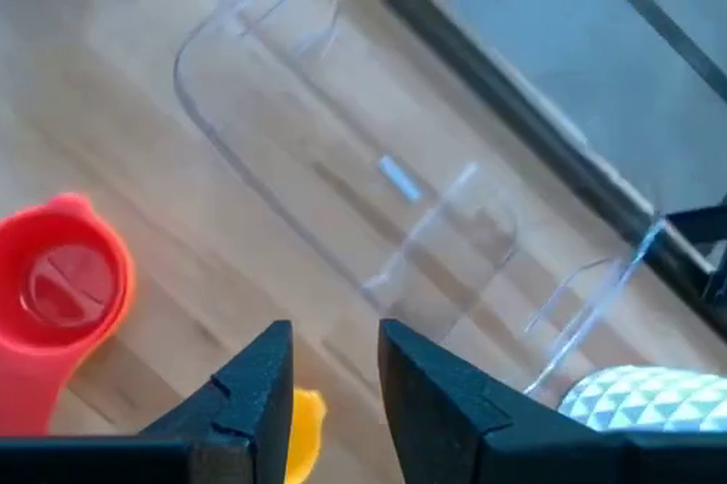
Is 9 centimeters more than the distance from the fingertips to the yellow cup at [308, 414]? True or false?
false

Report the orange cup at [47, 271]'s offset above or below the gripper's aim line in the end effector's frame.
down: 5.1 centimeters

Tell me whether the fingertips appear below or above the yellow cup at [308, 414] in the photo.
above

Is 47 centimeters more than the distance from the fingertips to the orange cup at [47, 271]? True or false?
true

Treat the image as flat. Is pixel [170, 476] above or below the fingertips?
below

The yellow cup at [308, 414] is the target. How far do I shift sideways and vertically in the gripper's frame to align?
left: 0.4 centimeters, down: 13.5 centimeters

